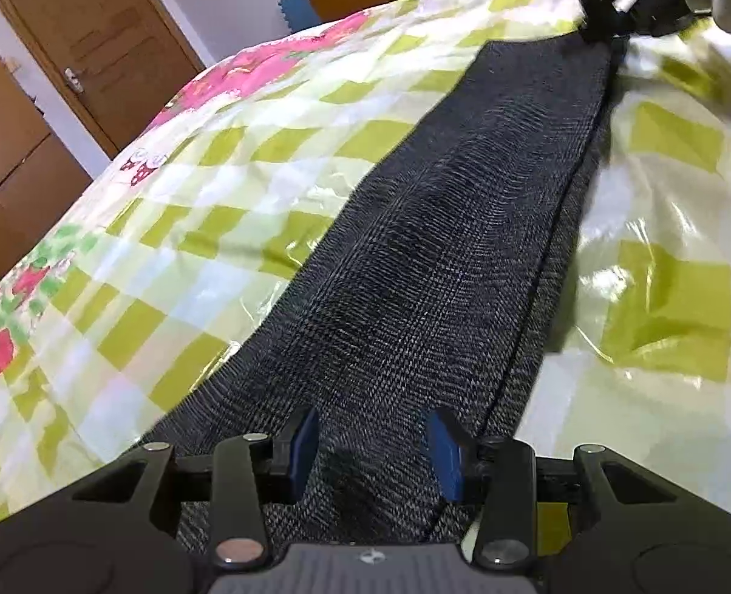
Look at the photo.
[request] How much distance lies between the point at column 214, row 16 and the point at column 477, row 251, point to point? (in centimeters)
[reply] ~287.8 centimeters
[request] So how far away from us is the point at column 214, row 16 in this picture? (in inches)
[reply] ~90.0 inches
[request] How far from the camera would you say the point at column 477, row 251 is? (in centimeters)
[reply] ~19.7 centimeters
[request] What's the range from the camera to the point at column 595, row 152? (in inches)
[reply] ~8.2 inches
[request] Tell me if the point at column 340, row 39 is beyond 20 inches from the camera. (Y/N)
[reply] Y
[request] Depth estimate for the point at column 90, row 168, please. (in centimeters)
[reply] ~221.5 centimeters
